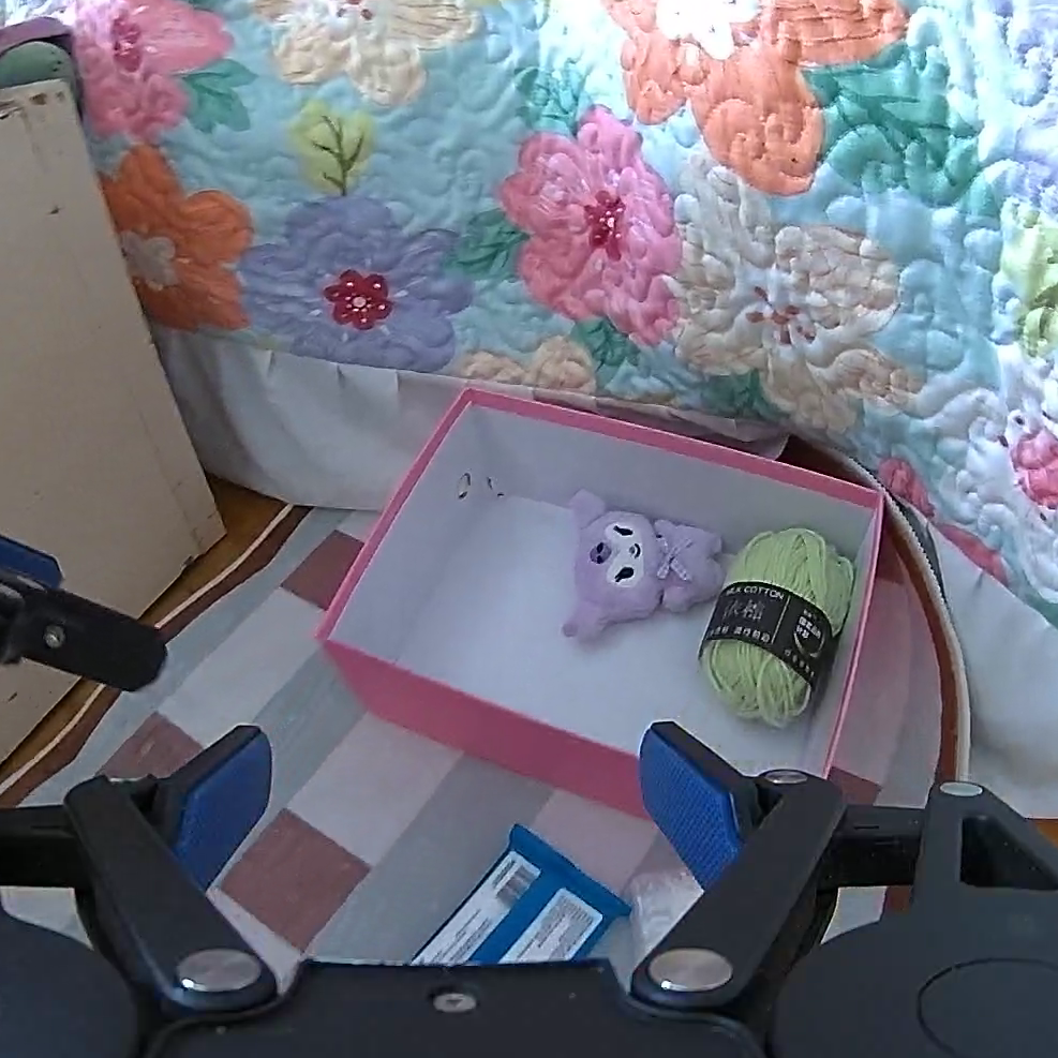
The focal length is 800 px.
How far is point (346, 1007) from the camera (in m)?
0.053
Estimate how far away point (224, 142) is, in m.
0.452
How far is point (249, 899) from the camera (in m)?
0.436
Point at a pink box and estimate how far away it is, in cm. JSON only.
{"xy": [448, 612], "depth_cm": 55.5}
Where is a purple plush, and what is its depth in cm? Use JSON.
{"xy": [638, 564], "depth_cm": 51.2}
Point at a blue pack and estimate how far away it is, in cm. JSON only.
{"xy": [537, 907], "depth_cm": 40.3}
